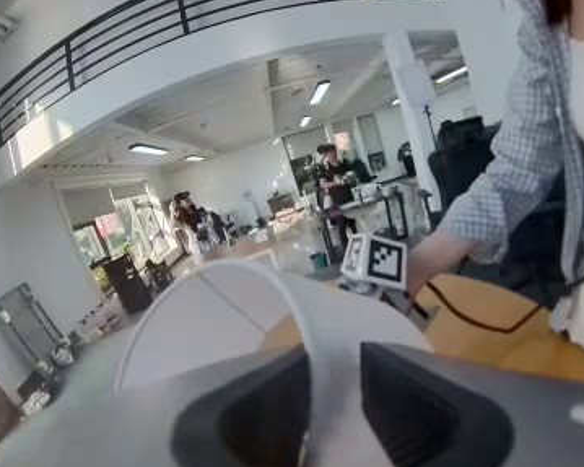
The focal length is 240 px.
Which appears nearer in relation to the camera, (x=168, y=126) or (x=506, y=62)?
(x=506, y=62)

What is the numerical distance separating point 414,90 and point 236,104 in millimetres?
2676

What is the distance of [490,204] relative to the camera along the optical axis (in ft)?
1.03

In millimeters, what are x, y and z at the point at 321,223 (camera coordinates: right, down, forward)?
(320, -107, 2664)

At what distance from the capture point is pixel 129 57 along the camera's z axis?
204.9 centimetres

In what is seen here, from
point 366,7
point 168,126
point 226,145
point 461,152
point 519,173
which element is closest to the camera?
point 519,173

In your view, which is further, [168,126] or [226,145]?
[226,145]

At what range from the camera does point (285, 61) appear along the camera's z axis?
2587mm

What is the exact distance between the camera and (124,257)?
3.74 metres

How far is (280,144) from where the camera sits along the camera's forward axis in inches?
184.64

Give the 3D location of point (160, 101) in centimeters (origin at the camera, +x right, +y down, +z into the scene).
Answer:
(-163.1, -156.7, 261.1)

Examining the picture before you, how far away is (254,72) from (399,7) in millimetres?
1805

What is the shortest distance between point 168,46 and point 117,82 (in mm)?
618

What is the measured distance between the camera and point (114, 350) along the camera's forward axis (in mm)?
2429

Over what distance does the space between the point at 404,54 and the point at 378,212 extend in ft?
5.93

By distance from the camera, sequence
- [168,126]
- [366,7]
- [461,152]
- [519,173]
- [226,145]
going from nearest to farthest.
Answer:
1. [519,173]
2. [461,152]
3. [366,7]
4. [168,126]
5. [226,145]

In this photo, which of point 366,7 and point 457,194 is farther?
point 366,7

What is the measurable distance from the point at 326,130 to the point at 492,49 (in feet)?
10.92

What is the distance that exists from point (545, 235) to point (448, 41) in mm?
3044

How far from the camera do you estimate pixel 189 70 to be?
202.5 cm

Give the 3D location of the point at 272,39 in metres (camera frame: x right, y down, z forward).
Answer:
(-0.237, -1.857, 1.987)

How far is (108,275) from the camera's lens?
11.696ft

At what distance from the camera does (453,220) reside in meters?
0.34
